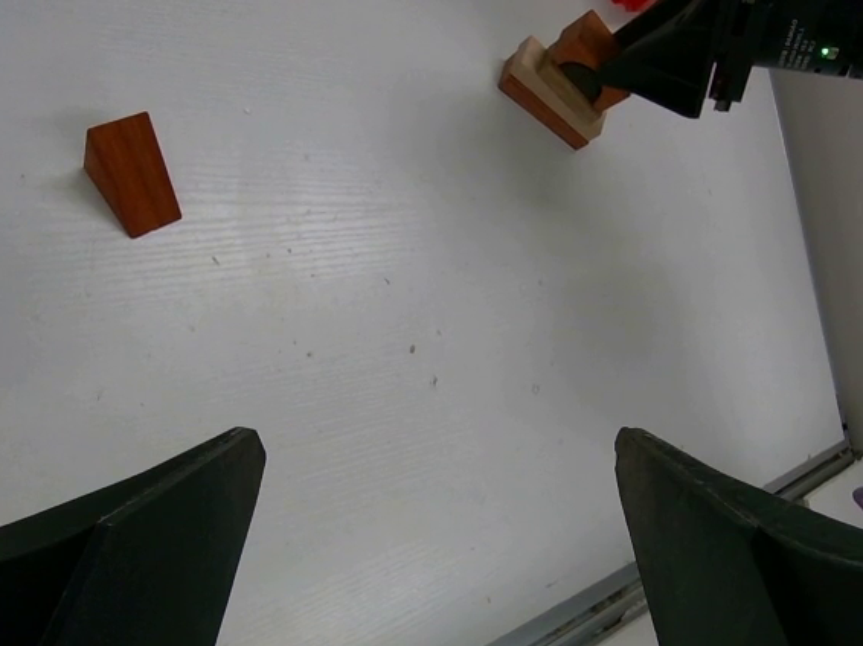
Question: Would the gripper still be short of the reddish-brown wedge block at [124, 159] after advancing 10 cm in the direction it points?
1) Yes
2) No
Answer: 1

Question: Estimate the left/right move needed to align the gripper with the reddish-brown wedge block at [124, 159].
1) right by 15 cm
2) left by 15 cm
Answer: 2

